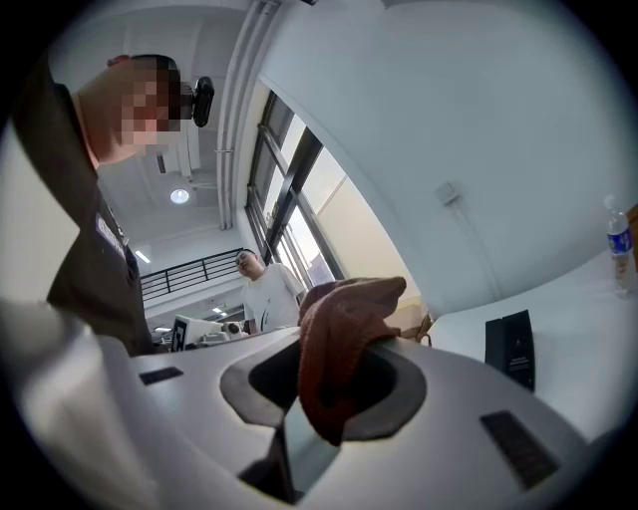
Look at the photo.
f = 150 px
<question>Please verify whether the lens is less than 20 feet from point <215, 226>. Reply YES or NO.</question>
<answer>YES</answer>
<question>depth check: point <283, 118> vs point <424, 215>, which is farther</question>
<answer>Point <283, 118> is more distant.</answer>
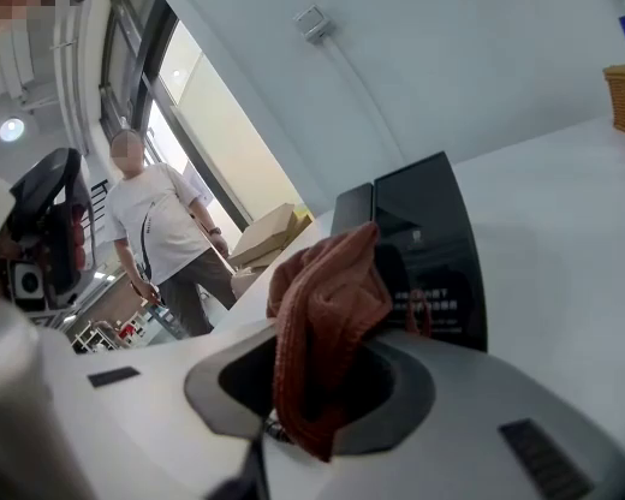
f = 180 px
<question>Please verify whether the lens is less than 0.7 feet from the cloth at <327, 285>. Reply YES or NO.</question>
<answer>YES</answer>
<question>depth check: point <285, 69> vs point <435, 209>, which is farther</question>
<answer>Point <285, 69> is more distant.</answer>
